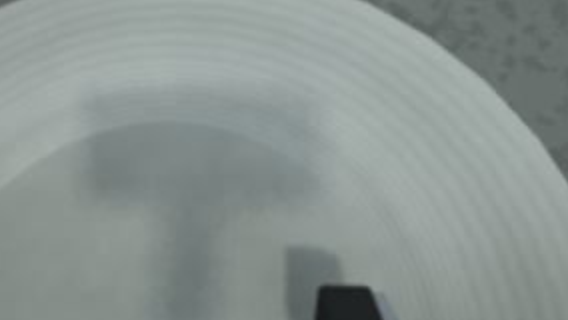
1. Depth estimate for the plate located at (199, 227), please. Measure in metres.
0.183 m.
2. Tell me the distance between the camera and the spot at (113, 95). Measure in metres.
0.193 m.
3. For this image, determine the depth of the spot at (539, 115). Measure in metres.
0.195 m.
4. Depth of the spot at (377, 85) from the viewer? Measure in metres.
0.186 m.
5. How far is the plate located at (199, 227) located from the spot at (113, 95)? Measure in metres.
0.042 m.
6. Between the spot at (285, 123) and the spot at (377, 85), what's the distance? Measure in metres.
0.024 m.
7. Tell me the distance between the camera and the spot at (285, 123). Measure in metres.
0.189 m.
